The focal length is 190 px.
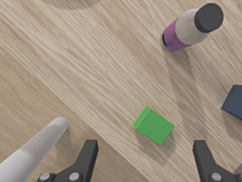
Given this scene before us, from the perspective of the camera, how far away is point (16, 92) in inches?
46.64

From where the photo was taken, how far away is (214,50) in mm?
355

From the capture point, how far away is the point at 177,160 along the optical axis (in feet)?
1.211

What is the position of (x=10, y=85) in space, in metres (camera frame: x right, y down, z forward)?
(-0.603, -0.030, 1.180)

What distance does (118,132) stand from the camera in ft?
1.175

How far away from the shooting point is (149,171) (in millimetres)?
368

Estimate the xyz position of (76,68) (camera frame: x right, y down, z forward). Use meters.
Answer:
(-0.072, -0.038, 0.345)

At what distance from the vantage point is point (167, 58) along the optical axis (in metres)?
0.351

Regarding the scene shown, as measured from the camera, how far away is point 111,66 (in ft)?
1.140

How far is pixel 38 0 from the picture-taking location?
1.094 feet
